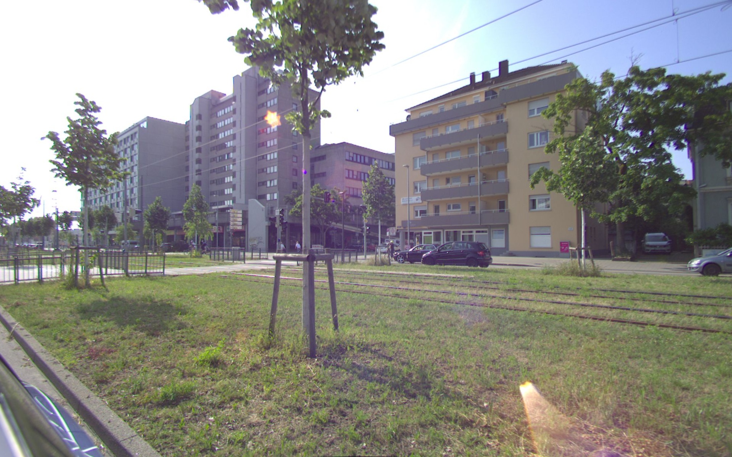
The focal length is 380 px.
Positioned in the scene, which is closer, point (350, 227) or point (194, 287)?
point (194, 287)

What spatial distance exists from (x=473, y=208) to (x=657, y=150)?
16881 mm

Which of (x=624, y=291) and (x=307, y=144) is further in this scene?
(x=624, y=291)

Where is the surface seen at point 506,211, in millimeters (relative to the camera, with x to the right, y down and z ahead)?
(14094, -1447, 36600)

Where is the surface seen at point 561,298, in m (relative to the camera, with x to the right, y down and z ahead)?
(4.77, 1.65, 9.03)

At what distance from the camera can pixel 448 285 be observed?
12.0m

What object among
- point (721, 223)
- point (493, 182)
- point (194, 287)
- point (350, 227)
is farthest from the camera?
point (350, 227)

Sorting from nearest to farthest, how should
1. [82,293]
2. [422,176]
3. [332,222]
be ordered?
[82,293] < [422,176] < [332,222]

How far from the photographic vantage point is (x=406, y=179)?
146ft

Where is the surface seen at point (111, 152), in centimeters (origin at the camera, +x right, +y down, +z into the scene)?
(-747, -219, 1140)

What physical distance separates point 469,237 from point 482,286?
29011 mm

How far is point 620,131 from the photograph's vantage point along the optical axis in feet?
82.6

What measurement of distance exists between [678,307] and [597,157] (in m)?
8.48

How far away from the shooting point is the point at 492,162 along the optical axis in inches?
1422

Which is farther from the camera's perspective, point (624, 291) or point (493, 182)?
point (493, 182)

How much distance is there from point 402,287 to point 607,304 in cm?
538

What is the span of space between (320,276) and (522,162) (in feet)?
84.9

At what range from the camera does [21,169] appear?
25842 mm

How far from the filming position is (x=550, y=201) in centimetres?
3286

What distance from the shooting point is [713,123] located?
24263 mm

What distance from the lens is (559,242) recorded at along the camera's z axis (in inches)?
1271

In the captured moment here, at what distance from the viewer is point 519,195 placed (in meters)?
34.6

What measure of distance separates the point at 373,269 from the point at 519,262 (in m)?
15.5
